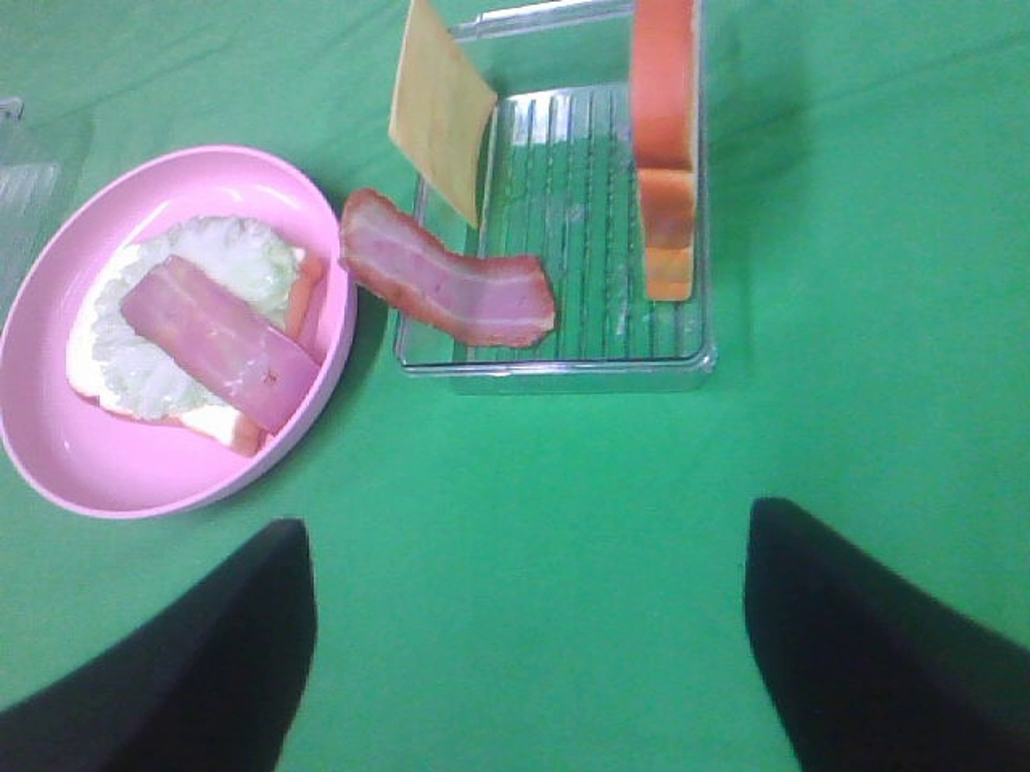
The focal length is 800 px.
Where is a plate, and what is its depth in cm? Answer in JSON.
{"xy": [102, 465], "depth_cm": 41.5}
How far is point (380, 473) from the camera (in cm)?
37.9
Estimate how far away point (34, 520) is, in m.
0.43
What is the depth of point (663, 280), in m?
0.35
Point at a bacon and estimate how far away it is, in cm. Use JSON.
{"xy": [494, 301], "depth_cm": 39.1}
